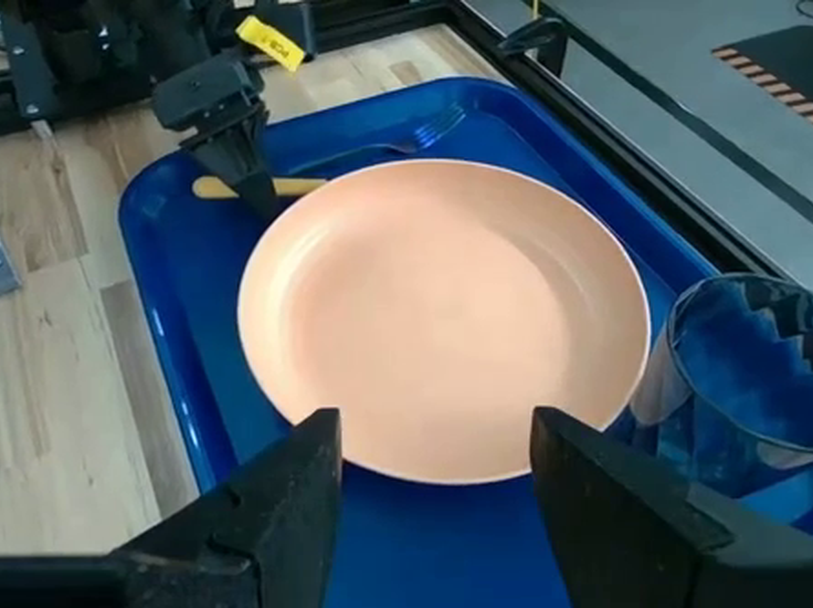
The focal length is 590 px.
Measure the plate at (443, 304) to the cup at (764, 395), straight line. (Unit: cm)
About 19.1 cm

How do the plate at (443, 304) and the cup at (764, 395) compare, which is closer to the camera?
The cup

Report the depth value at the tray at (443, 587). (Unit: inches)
About 11.8 in

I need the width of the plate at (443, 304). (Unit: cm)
About 25.1 cm

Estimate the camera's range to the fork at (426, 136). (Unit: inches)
About 20.2 in

